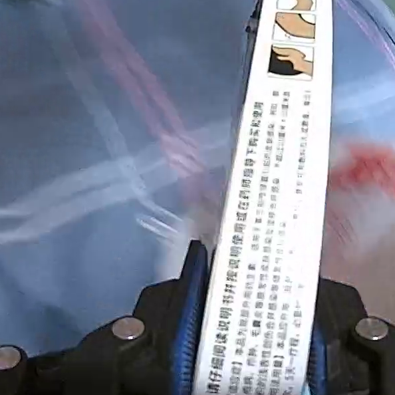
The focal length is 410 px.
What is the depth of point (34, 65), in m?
0.25
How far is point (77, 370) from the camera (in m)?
0.07
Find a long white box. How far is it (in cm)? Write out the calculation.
Pixel: (279, 188)
Endpoints: (226, 195), (324, 207)
Apparent size = √((324 − 226)² + (207 − 195)²) = 99 px
Physical size ≈ 2.5 cm
Distance from the camera = focal length × physical size ÷ apparent size = 410 × 2.5 ÷ 99 = 10.4 cm
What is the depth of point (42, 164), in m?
0.22
